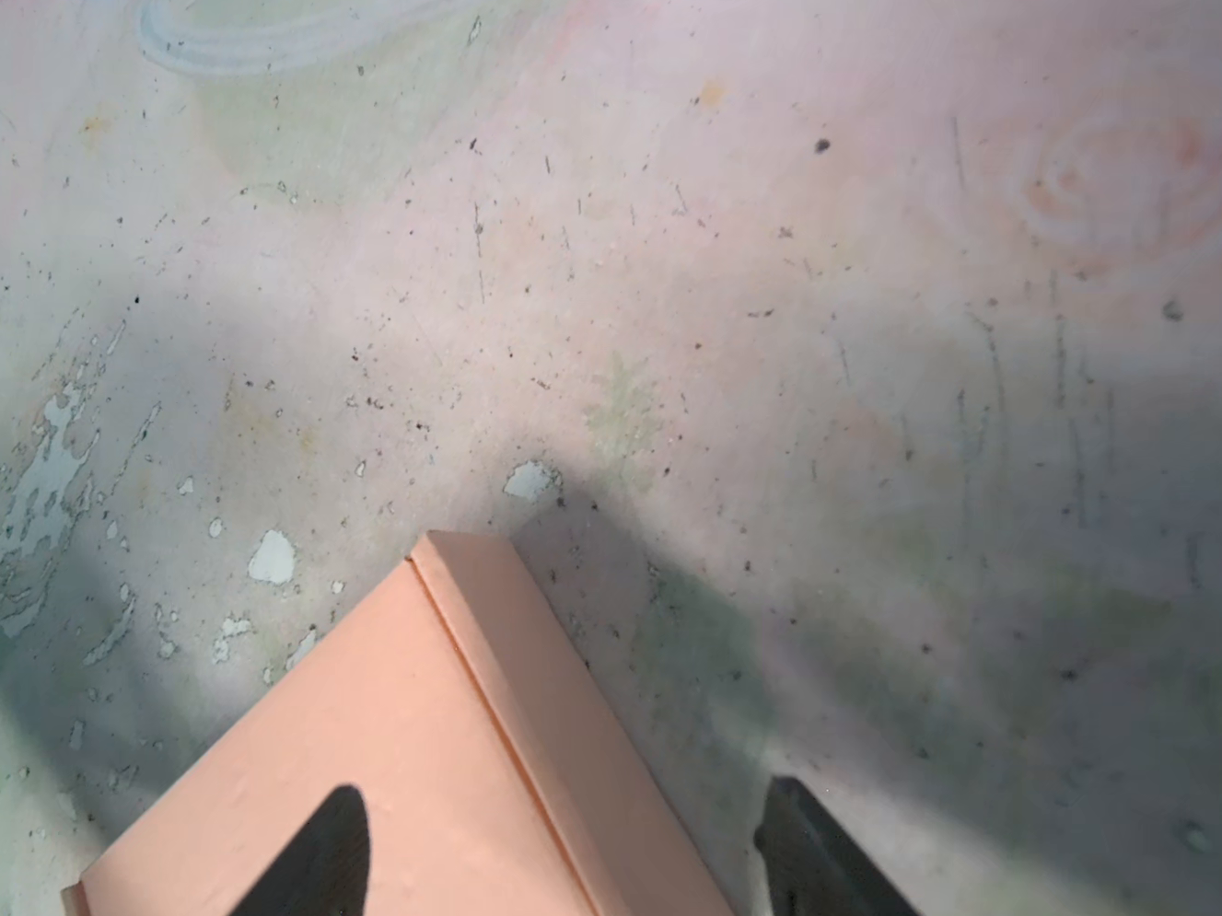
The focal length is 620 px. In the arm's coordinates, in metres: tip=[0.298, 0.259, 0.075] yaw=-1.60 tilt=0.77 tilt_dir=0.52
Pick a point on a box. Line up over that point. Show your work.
Box: pixel (538, 876)
Spot straight below the gripper: (669, 726)
Offset right in the picture: about -0.013 m
Offset up in the picture: about -0.018 m
Picture right, in the arm's axes = (cos(yaw), sin(yaw)) = (cos(-1.60), sin(-1.60)) = (-0.029, -1.000)
Picture up, in the arm's axes = (-sin(yaw), cos(yaw)) = (1.000, -0.029)
Move = offset right * picture right + offset up * picture up = -0.013 * (-0.029, -1.000) + (-0.018) * (1.000, -0.029) = (-0.018, 0.014) m
New position = tip + move = (0.298, 0.259) + (-0.018, 0.014) = (0.280, 0.273) m
Length of the move = sqrt((-0.018)^2 + 0.014^2) = 0.023 m
Already lined up (within 0.02 m)? 0.023 >= 0.02, so no
